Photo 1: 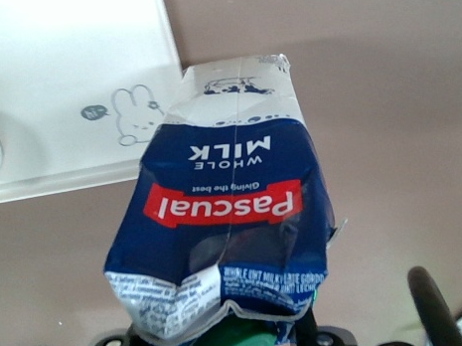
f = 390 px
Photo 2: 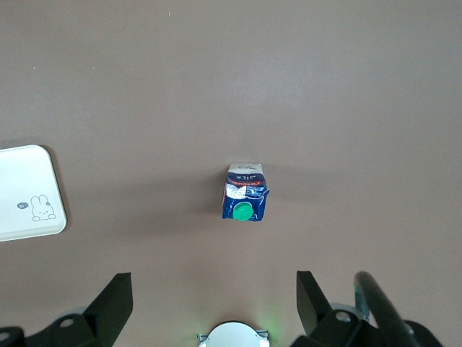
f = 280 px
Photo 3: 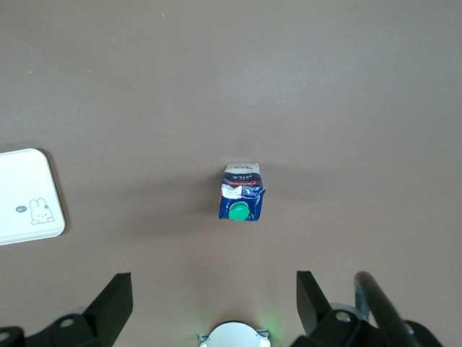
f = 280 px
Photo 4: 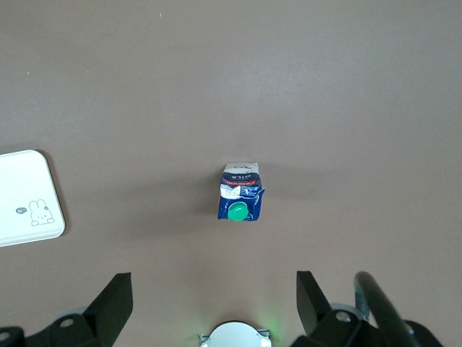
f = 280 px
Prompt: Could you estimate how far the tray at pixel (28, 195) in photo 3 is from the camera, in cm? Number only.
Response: 66.9

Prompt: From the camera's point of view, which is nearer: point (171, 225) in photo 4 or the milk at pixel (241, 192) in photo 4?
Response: milk at pixel (241, 192) in photo 4

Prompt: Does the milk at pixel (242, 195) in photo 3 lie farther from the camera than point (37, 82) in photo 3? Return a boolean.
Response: False

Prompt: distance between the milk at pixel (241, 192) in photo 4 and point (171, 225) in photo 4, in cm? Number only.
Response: 29.3

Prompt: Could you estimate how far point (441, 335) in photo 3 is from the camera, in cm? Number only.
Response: 72.5

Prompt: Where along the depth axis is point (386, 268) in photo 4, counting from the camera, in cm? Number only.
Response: 69.0

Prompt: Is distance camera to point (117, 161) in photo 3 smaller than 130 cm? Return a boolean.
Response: True

